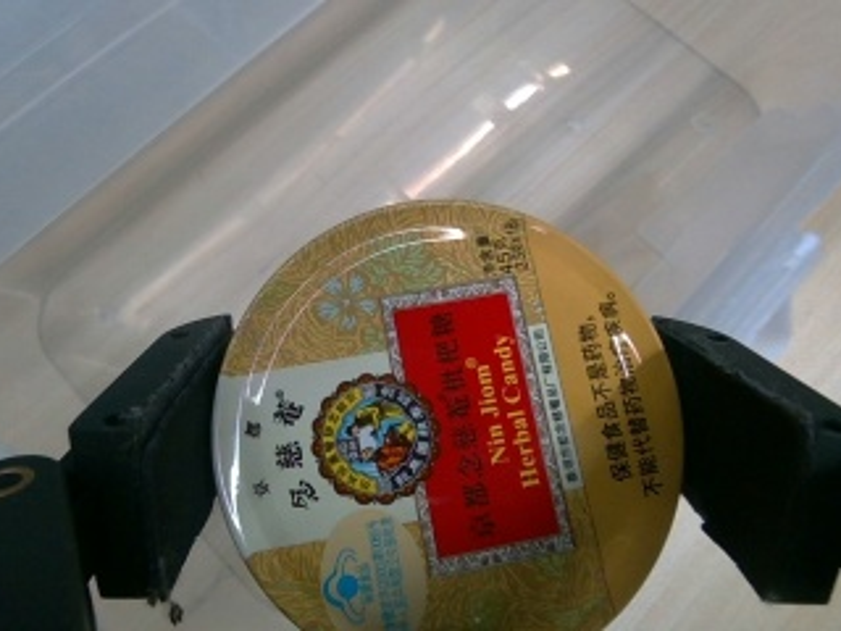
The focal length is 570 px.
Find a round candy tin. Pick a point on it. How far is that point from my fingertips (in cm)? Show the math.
Where the fingertips would meet: at (440, 348), depth ≈ 11.2 cm
Round candy tin: at (448, 429), depth ≈ 7.8 cm
Ahead = object depth − fingertip depth = 7.8 − 11.2 = -3.4 cm
Right of the fingertips ≈ -0.2 cm
Down from the fingertips ≈ 0.9 cm
Straight-line distance = √(ahead² + right² + down²) = √((-3.4)² + (-0.2)² + 0.9²) = 3.5 cm
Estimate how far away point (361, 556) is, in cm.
7.6
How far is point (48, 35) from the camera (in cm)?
26.4
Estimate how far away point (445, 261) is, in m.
0.081
